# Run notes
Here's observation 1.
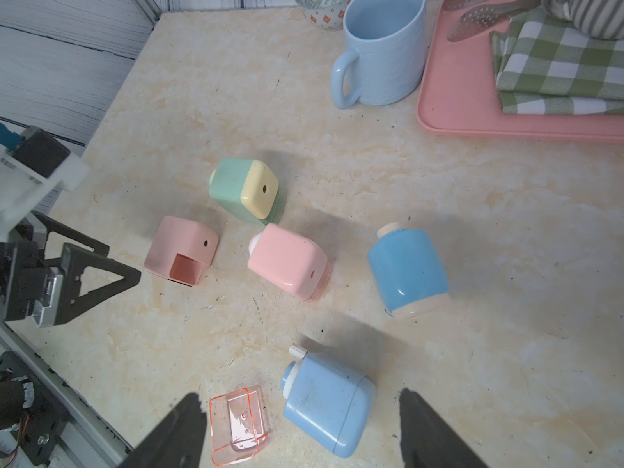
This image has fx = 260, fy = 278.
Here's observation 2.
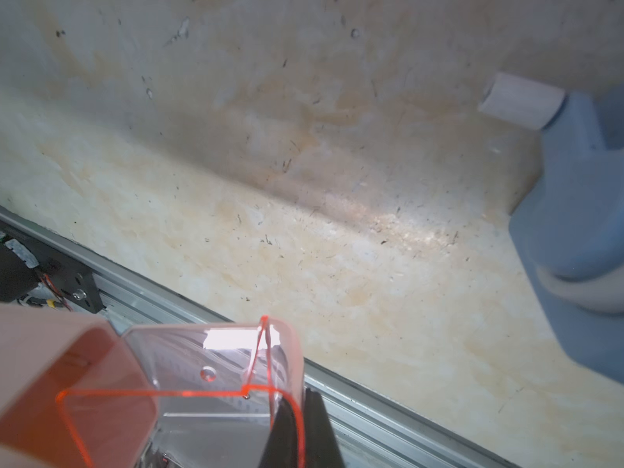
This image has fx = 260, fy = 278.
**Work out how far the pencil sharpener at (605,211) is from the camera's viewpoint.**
about 5.5 centimeters

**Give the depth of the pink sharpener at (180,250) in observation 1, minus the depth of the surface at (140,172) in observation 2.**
13.9 centimeters

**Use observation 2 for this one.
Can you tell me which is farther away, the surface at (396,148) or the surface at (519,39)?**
the surface at (396,148)

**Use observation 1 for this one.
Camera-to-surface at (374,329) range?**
about 28.4 centimeters

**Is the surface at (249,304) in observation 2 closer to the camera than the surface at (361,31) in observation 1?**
yes

